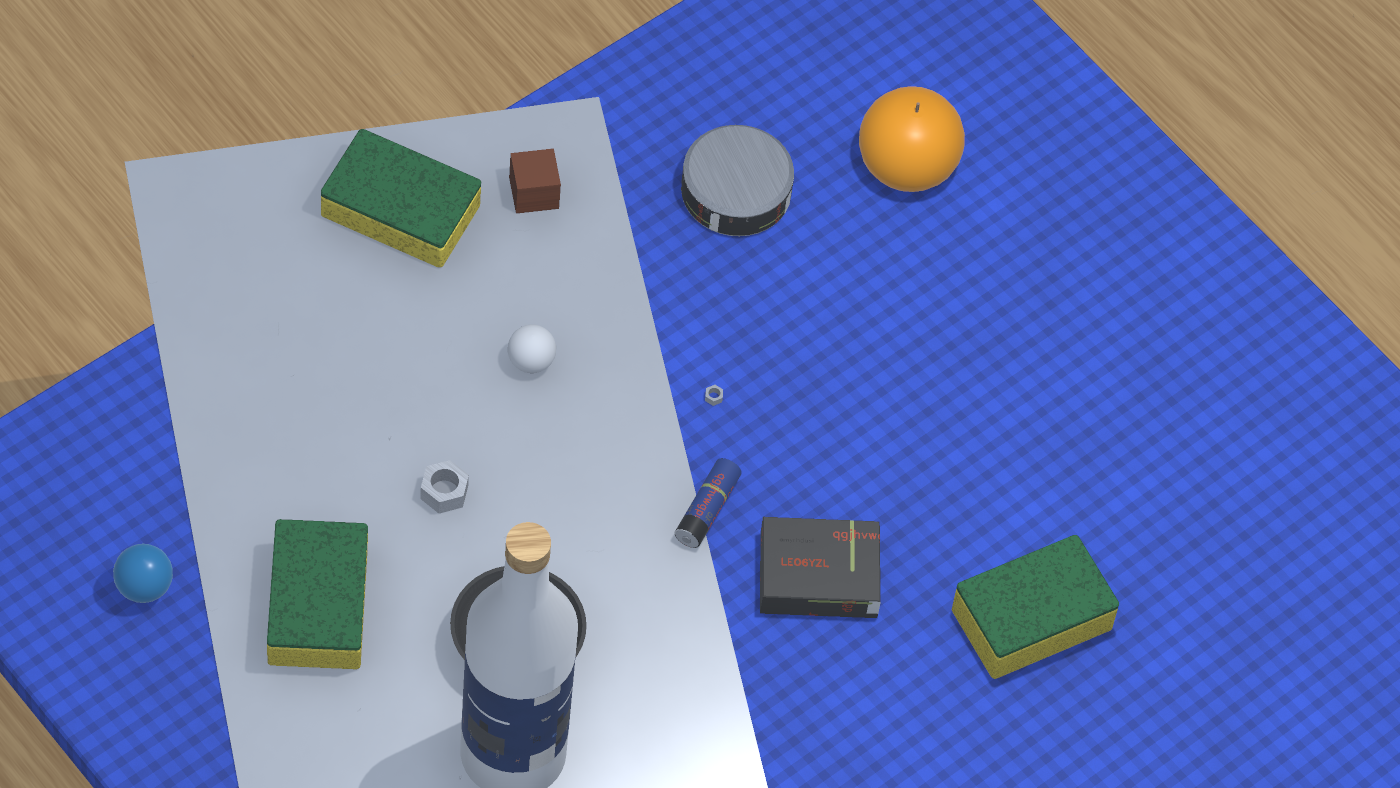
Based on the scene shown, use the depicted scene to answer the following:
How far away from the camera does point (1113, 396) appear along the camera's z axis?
12.066ft

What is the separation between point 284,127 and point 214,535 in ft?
3.258

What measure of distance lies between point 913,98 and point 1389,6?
1.062 m

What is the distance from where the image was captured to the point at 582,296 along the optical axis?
369.2 centimetres

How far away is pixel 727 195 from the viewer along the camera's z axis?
12.165 feet

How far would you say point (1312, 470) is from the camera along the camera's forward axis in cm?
365.5

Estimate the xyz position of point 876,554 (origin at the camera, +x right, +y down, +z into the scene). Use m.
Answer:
(0.129, 0.117, 3.561)

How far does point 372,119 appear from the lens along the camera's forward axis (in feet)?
14.771

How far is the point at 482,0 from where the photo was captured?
4.581 metres

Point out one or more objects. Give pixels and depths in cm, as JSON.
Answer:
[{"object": "nut", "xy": [444, 474], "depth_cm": 359.1}]

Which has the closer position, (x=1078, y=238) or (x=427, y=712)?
(x=427, y=712)

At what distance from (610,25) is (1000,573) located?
1175 mm

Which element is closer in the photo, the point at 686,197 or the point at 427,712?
the point at 427,712

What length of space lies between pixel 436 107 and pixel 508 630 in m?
1.303

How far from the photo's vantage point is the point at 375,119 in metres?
4.502

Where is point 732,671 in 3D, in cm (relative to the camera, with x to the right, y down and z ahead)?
(2.4, 20.1, 353.1)

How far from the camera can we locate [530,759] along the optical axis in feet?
11.212
